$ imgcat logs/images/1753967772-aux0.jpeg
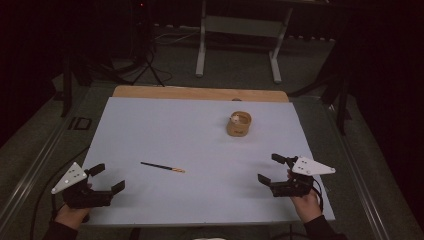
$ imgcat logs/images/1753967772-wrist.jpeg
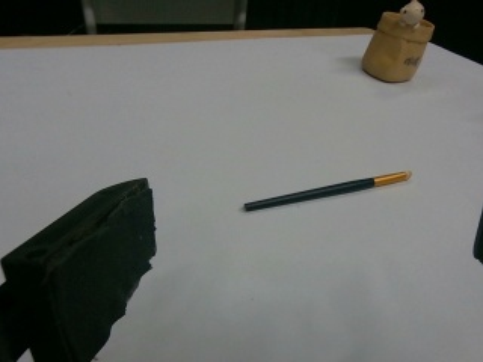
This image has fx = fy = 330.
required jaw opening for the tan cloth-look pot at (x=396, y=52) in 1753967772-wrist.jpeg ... 7.1 centimetres.
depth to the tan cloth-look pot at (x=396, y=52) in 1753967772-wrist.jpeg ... 43.8 centimetres.
